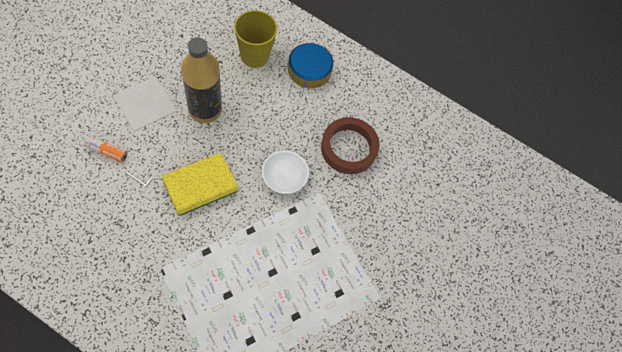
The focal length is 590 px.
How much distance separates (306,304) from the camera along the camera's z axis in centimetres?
94.7

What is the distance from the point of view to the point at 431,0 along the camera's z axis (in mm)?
2164

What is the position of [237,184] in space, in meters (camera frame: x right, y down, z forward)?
(-0.128, 0.015, 1.019)

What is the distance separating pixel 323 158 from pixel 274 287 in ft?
0.822

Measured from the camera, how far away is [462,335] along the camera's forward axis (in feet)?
3.128

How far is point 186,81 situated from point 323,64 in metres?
0.276

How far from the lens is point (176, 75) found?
1.095 meters

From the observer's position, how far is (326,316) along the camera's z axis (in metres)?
0.943

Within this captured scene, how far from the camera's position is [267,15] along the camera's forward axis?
1.065 m

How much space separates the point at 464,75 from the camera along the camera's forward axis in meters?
2.042

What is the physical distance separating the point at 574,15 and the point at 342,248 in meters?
1.702

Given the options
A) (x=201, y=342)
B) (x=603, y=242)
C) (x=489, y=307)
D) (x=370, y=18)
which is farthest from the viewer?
(x=370, y=18)

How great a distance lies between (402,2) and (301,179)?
52.60 inches

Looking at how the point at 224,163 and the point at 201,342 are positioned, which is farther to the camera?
the point at 224,163

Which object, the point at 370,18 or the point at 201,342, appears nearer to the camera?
the point at 201,342

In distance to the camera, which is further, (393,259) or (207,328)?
(393,259)

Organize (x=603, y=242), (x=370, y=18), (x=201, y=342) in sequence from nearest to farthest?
(x=201, y=342) < (x=603, y=242) < (x=370, y=18)

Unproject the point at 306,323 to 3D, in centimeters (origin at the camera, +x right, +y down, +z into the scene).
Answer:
(-0.8, 23.5, 93.5)

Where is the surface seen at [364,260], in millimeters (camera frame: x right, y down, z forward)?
(90, 143, 987)

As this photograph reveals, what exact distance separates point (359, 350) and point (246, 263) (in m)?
0.229

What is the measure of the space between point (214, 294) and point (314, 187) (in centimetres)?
25.2

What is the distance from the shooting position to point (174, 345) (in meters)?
0.900

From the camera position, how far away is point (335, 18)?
208.3 cm
